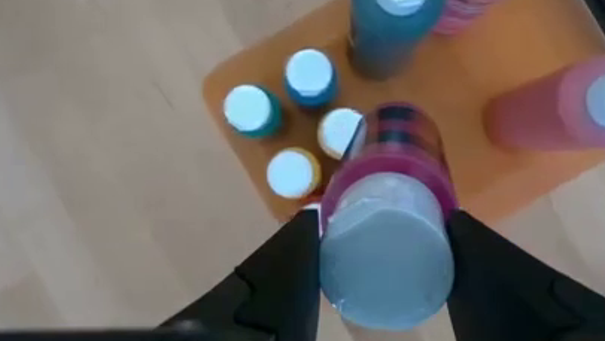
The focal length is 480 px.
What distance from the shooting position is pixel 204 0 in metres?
0.391

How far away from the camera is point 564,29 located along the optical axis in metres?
0.370

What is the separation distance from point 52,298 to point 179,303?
10.1cm

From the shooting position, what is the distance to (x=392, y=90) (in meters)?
0.381

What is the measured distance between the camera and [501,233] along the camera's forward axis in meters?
0.379

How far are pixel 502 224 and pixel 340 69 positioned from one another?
18.0cm

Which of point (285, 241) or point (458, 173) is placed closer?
point (285, 241)

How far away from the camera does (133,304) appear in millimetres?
399

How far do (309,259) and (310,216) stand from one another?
0.019 m

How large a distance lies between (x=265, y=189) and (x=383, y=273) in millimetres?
294

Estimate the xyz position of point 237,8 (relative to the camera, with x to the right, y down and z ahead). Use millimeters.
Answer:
(-51, -131, 389)

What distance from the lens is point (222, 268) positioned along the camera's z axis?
39.4cm

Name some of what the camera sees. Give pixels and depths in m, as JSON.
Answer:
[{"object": "dark teal bottle", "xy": [394, 5], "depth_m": 0.227}, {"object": "orange tray", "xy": [520, 176], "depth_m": 0.376}]

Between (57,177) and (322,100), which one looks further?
(57,177)

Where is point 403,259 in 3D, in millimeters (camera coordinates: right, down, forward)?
(19, 17, 91)

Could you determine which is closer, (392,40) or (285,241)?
(285,241)

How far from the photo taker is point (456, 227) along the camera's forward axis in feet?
0.306

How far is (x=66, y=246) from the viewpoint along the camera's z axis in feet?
1.318
